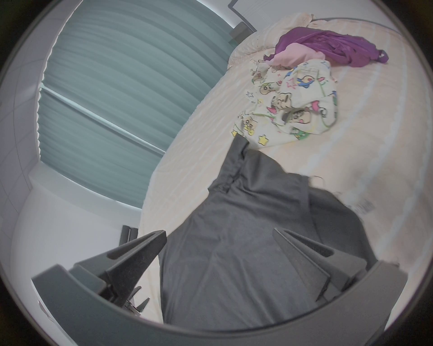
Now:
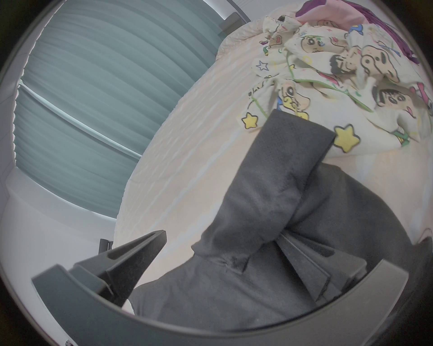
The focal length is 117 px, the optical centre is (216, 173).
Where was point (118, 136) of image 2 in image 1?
[144, 135]
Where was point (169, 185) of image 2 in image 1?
[195, 168]
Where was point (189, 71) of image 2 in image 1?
[203, 76]
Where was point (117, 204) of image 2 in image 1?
[142, 195]
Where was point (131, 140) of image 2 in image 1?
[156, 138]
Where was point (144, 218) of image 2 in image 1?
[176, 191]
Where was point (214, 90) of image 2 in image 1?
[223, 104]
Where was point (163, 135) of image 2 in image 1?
[187, 135]
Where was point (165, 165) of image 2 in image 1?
[191, 157]
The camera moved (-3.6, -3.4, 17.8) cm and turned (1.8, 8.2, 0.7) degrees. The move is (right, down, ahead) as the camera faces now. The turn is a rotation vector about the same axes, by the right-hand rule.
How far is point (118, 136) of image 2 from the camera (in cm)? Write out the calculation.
In image 1: (144, 135)
Lens distortion: too large to triangulate
Depth: about 104.2 cm
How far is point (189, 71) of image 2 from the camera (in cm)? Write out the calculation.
In image 1: (203, 76)
Lens distortion: too large to triangulate
Depth: about 93.1 cm
